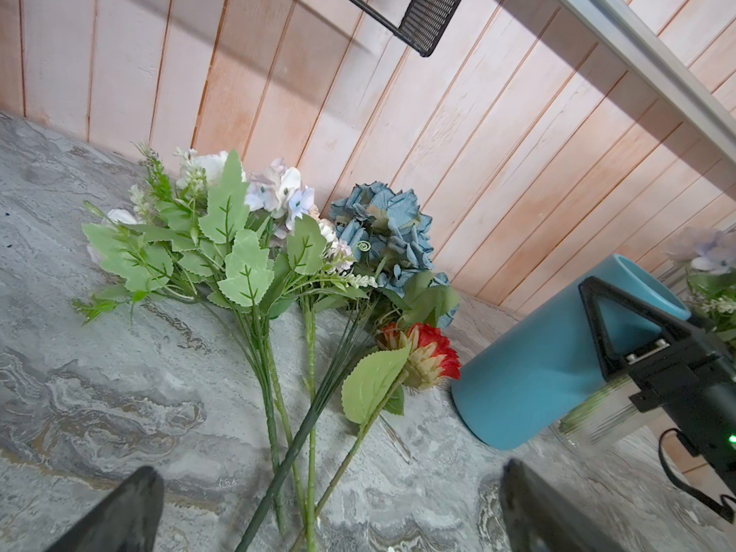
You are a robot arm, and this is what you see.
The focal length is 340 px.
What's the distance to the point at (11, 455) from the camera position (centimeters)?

approx. 17.4 centimeters

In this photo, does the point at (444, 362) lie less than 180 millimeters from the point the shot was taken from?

nope

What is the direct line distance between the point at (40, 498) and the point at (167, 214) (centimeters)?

approx. 18.2 centimeters

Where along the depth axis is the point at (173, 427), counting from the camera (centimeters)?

approx. 23.3 centimeters

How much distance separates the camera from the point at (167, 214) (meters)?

approx. 0.250 meters

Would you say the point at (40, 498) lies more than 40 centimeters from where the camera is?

nope

